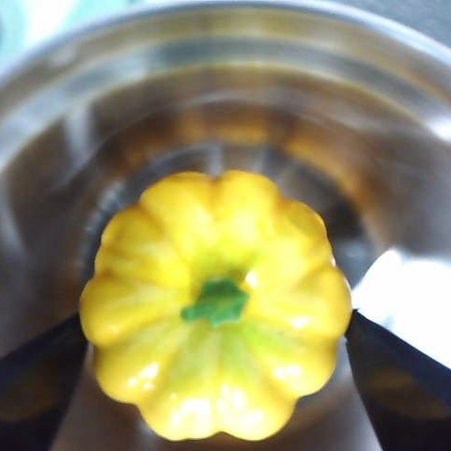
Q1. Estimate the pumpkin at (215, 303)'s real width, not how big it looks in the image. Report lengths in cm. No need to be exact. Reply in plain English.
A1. I'd put it at 6 centimetres.

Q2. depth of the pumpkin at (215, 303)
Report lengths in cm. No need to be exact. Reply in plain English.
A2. It's 10 centimetres away.

